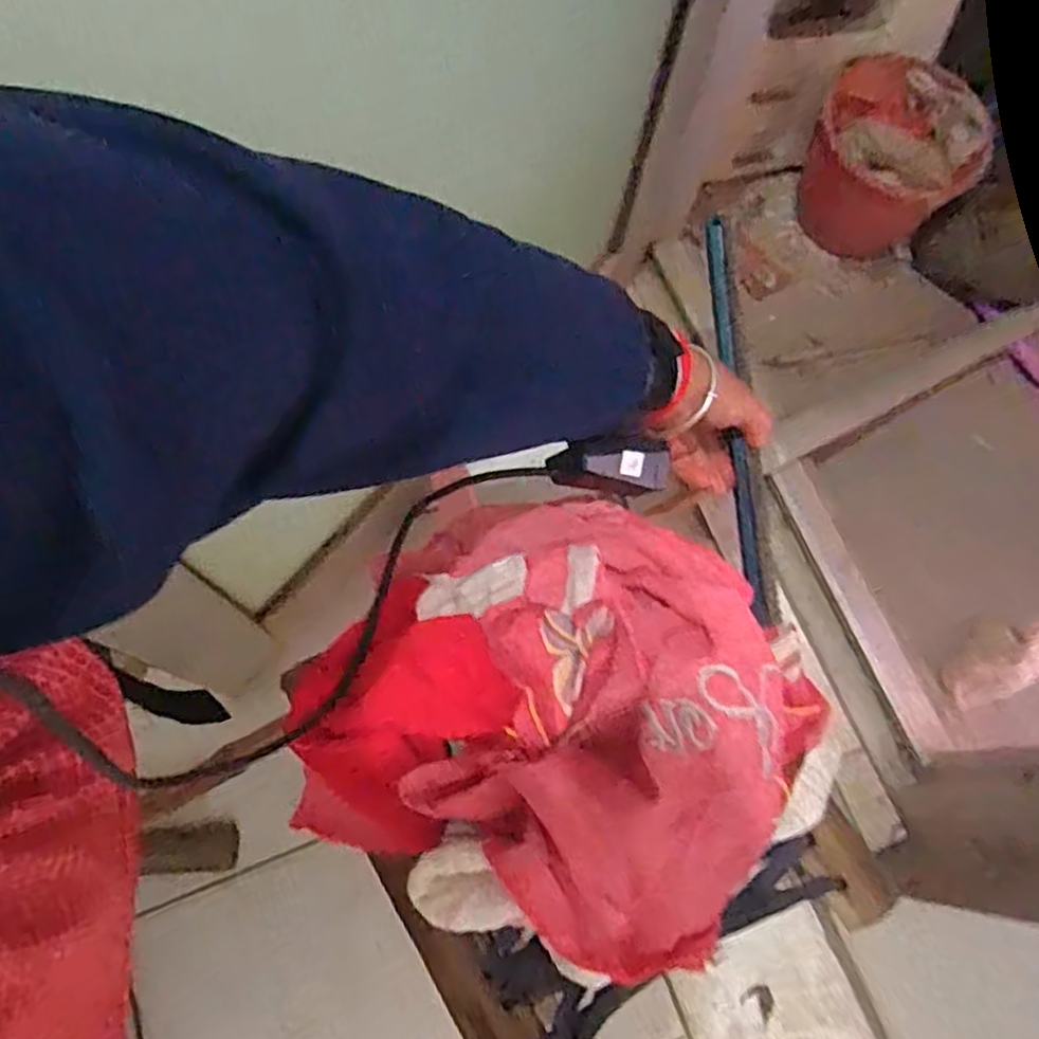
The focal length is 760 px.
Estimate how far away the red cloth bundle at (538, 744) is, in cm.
37.6
